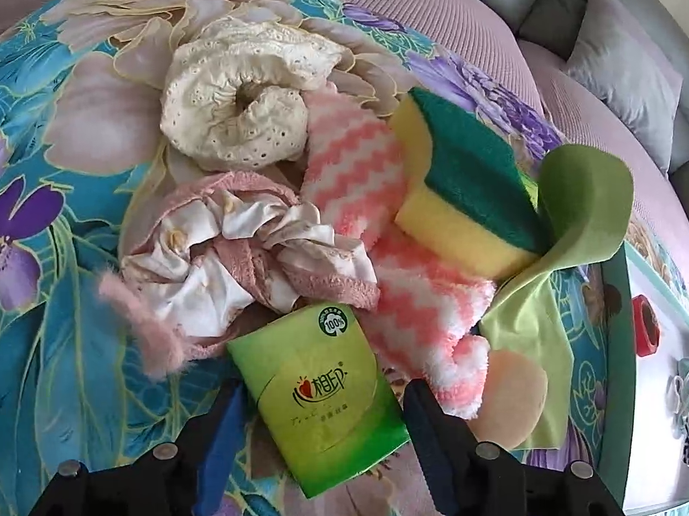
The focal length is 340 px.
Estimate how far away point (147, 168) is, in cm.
14.2
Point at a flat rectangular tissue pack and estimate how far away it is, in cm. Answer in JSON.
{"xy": [322, 394], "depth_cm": 11.3}
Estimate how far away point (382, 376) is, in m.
0.12
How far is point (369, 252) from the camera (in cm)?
13.7
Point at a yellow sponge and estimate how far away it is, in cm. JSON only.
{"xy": [462, 196], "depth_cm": 11.3}
